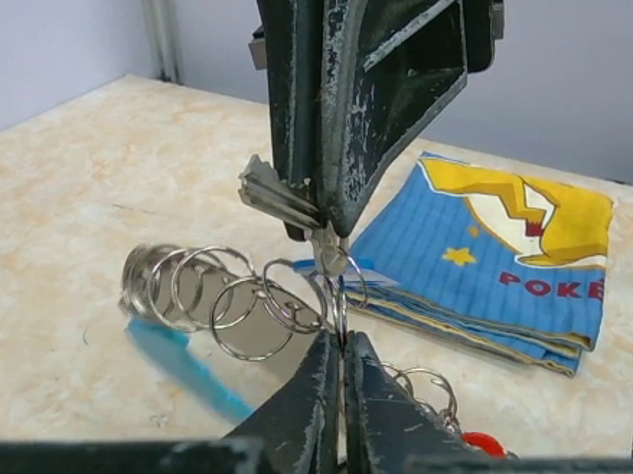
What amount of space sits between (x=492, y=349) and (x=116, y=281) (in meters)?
0.29

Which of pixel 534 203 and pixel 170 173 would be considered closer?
pixel 534 203

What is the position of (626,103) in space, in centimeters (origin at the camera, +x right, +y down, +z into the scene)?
(33.6, -14.5, 60.4)

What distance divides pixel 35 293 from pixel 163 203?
148mm

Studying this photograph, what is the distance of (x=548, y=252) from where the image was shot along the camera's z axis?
1.493 feet

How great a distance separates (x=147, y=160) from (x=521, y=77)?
0.43 meters

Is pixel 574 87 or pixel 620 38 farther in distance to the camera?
pixel 574 87

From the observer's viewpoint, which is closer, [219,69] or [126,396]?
[126,396]

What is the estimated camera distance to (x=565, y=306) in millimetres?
387

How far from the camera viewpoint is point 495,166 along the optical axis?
0.60 m

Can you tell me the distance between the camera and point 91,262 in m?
0.47

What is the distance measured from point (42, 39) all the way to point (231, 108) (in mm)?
237

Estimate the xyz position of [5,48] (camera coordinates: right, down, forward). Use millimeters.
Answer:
(-355, -214, 668)

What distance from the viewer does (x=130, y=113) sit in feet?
2.37

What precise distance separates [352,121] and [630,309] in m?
0.39

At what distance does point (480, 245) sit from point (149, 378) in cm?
28.1

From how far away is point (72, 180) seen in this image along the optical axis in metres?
0.58

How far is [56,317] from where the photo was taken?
16.53 inches

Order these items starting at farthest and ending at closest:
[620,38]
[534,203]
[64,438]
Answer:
[620,38] → [534,203] → [64,438]

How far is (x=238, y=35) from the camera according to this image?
803mm

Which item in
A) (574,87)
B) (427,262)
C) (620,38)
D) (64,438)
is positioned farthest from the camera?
(574,87)

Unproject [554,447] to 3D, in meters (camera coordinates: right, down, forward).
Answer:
(0.143, 0.126, 0.323)

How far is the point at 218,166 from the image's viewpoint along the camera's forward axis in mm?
611
